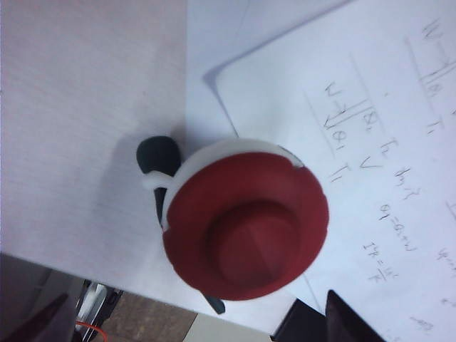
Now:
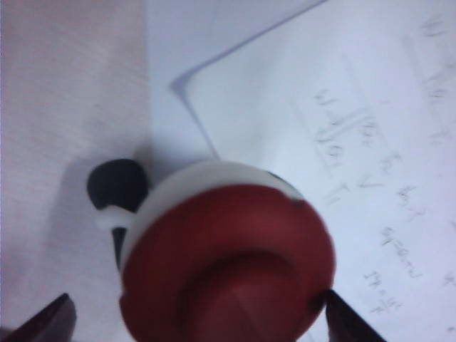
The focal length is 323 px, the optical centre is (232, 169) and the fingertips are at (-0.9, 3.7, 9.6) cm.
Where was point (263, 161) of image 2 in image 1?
[277, 141]
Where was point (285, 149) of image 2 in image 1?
[296, 132]
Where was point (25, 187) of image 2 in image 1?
[84, 156]
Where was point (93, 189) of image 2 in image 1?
[141, 157]
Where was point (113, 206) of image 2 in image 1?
[155, 171]
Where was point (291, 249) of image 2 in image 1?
[294, 202]
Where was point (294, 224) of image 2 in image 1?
[297, 183]
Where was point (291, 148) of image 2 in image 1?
[301, 131]
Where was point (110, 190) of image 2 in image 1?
[153, 159]
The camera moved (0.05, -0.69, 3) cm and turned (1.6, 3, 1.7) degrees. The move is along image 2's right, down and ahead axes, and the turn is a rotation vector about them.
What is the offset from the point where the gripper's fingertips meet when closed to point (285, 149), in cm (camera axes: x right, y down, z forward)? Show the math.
In image 1: (296, 132)
Lens distortion: small
Corrected for the turn = (296, 132) rotated by (-1.6, -3, -1.7) degrees = (277, 140)
Parallax in y = 140 - 149 = -9 px, too small to triangulate
Estimated depth ~ 15.4 cm
Right of the camera = (x - centre x) * depth / focal length = (285 - 232) * 15.4 / 323 = 2.5 cm
Down from the camera = (y - centre y) * depth / focal length = (149 - 169) * 15.4 / 323 = -1.0 cm
Offset = (right, down, depth) - fingertips = (2.5, -1.0, 15.4) - (-0.9, 3.7, 9.6) = (3.4, -4.7, 5.8) cm
Between the fingers? no
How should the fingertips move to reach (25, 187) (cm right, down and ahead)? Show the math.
In image 1: (84, 156)
Lens distortion: small
Corrected for the turn = (84, 156) rotated by (-1.6, -3, -1.7) degrees = (63, 170)
Parallax in x = 63 - 25 = 38 px
Pixels from centre = 63 - 232 = -169 px
Depth = (focal length * move right - pixels from centre * move ahead) / parallax = (323 * 0.05 - (-169) * 3) / 38 = (16.15 - (-507)) / 38 = 523.15 / 38 = 13.8 cm
Right of the camera = (x - centre x) * depth / focal length = (25 - 232) * 13.8 / 323 = -8.8 cm
Down from the camera = (y - centre y) * depth / focal length = (187 - 169) * 13.8 / 323 = 0.8 cm
Offset = (right, down, depth) - fingertips = (-8.8, 0.8, 13.8) - (-0.9, 3.7, 9.6) = (-7.9, -2.9, 4.2) cm
Between the fingers? no
